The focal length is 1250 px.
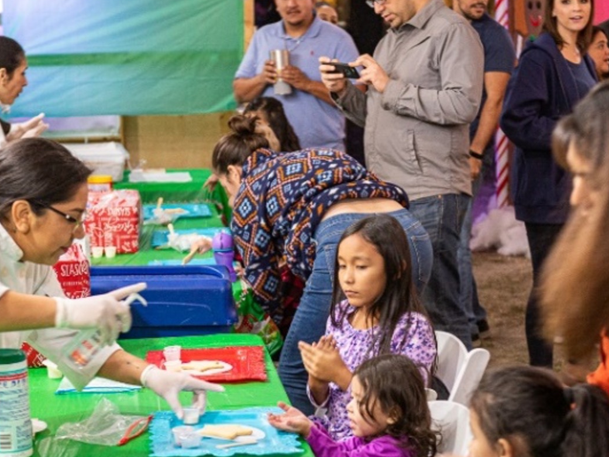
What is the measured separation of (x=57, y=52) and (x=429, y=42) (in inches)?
126

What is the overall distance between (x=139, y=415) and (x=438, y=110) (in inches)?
81.1

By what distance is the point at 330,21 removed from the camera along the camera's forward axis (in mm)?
7994

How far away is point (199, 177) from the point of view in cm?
664

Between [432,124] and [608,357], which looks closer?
[608,357]

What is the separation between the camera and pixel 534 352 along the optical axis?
480cm

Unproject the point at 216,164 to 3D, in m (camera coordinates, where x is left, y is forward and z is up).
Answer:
(0.30, 4.32, 0.22)

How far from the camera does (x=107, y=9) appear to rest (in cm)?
707

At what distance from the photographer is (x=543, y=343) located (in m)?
4.72

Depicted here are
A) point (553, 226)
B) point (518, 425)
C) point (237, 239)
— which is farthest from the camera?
point (553, 226)

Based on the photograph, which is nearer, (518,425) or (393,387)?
(518,425)

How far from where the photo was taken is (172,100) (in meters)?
7.18

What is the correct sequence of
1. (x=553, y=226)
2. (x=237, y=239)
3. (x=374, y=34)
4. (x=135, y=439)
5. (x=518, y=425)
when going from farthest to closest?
(x=374, y=34)
(x=553, y=226)
(x=237, y=239)
(x=135, y=439)
(x=518, y=425)

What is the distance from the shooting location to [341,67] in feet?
15.2

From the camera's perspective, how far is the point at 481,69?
446 centimetres

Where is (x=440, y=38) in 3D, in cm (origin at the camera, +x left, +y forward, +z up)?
(-48, 442, 67)

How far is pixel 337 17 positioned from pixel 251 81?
10.6 ft

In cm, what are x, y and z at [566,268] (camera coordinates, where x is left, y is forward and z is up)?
(-39, 183, -6)

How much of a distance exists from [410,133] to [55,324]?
2.44 m

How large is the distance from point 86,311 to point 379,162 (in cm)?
246

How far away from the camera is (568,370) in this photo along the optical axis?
2.20 meters

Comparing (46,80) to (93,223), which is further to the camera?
(46,80)

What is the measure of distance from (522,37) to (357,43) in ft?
4.66
